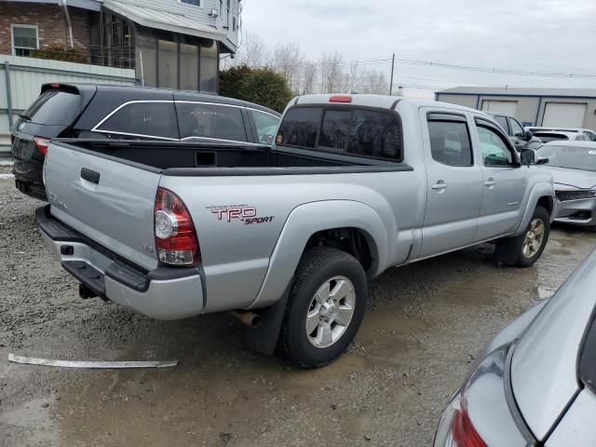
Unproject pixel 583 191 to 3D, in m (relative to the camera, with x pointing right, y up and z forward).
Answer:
(4.67, 0.53, 8.09)

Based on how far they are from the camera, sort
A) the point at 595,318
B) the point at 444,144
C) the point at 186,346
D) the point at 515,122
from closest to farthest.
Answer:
the point at 595,318 → the point at 186,346 → the point at 444,144 → the point at 515,122

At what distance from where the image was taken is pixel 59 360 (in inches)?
135

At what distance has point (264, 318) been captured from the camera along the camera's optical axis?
3.15m

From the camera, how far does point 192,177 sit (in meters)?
2.59

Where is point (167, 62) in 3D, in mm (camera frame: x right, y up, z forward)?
(-4620, 5673, 17453)

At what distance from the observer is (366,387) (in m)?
3.32

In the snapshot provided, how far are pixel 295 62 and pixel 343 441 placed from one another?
5314cm

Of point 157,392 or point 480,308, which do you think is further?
point 480,308

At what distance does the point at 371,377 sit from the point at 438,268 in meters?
2.79

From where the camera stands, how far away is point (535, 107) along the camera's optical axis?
42500mm

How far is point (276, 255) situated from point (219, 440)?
3.53ft

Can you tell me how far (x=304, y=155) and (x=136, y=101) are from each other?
108 inches

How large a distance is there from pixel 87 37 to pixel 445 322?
17.1 meters

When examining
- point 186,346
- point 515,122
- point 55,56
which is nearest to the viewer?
point 186,346

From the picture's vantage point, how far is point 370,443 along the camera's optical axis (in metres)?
2.78

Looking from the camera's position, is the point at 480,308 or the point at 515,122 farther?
the point at 515,122

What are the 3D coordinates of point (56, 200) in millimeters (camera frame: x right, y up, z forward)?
(-1774, 168, 3629)

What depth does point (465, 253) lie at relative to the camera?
6.66 m

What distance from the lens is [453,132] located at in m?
4.62

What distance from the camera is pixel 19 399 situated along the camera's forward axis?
9.86 feet

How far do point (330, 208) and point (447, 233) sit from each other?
1.68 metres

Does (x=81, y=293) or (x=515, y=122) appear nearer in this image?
(x=81, y=293)
